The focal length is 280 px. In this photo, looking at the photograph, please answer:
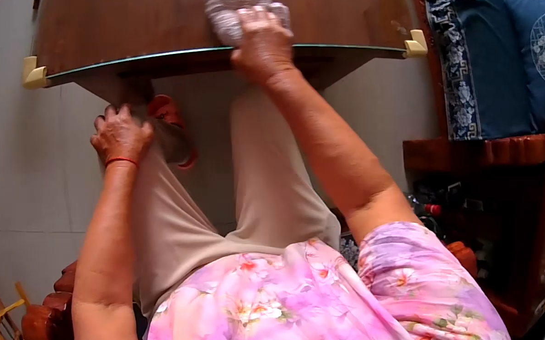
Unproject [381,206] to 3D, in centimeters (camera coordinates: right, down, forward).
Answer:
(12.5, 4.3, 30.7)

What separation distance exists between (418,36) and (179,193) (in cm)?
56.9

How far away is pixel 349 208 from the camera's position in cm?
33.7

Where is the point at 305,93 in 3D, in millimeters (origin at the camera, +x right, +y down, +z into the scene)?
(42, -97, 346)

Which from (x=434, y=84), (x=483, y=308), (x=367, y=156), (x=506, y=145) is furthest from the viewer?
(x=434, y=84)

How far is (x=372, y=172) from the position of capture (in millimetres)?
321

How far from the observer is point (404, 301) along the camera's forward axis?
21.3 cm

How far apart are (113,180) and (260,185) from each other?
0.773 ft

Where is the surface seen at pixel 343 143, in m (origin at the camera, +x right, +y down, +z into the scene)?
(0.085, -0.032, 0.327)

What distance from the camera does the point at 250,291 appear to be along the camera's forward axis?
13.23 inches

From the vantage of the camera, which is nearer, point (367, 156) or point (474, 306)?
point (474, 306)

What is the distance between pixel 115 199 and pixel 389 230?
341mm

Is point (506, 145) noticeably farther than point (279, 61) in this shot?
Yes

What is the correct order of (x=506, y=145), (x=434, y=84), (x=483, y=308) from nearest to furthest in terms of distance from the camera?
(x=483, y=308), (x=506, y=145), (x=434, y=84)

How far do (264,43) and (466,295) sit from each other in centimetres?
37.0

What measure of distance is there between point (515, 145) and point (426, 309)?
2.186ft

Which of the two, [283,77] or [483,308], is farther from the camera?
[283,77]

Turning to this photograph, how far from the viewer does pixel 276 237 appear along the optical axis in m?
0.464

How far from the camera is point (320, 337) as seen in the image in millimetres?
218

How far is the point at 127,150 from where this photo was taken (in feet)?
1.235

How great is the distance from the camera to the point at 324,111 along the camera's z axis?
344 millimetres

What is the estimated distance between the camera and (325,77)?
86.1 centimetres

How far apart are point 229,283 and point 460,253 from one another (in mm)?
437
